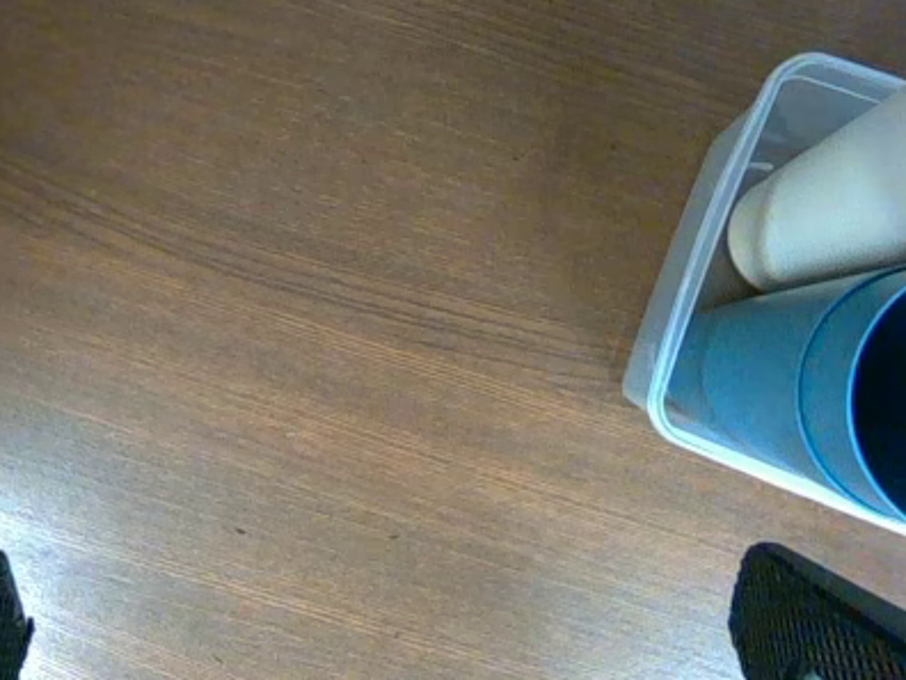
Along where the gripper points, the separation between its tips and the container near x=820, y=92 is 27.3 cm.
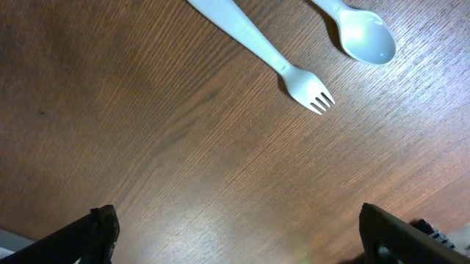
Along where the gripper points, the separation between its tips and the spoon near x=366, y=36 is 12.9 cm.
